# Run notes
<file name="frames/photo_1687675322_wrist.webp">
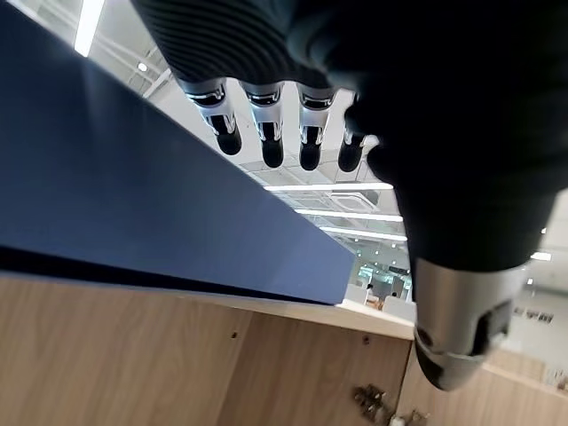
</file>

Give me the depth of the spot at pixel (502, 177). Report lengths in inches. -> 2.0 inches
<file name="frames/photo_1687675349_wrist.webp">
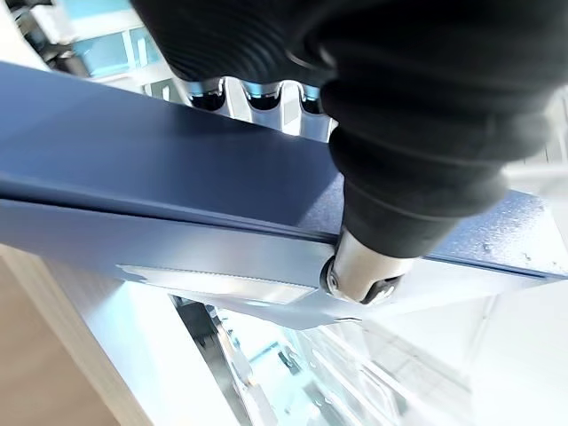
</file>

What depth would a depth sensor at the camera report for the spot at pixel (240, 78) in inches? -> 3.1 inches
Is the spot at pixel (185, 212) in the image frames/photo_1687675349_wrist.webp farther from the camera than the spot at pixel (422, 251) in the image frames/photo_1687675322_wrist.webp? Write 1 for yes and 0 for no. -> 1
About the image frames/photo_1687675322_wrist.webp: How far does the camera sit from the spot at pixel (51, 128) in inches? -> 2.6 inches
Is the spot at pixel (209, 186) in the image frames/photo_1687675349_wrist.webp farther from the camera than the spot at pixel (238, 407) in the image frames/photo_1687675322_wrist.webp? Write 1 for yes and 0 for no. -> 0
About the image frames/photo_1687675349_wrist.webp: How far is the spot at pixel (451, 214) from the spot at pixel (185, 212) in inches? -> 3.0 inches
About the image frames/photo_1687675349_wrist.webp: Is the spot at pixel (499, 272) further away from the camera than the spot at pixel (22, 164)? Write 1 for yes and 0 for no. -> 1
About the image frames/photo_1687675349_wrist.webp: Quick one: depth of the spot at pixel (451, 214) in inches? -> 2.5 inches
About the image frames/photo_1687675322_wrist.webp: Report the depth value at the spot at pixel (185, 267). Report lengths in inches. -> 4.1 inches
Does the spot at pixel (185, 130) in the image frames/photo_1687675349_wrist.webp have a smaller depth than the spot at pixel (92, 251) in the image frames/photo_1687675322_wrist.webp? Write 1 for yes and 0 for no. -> 0
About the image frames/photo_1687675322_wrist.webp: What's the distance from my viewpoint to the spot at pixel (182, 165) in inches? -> 3.8 inches
